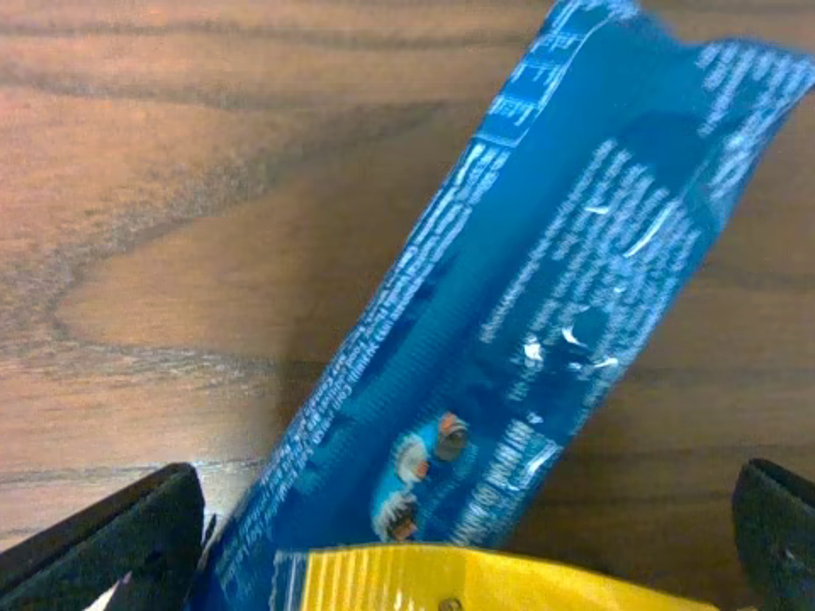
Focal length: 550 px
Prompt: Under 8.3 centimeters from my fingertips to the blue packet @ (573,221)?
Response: Yes

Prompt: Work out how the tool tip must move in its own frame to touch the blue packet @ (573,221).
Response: Right by 1.8 centimeters, up by 4.7 centimeters, forward by 1.1 centimeters

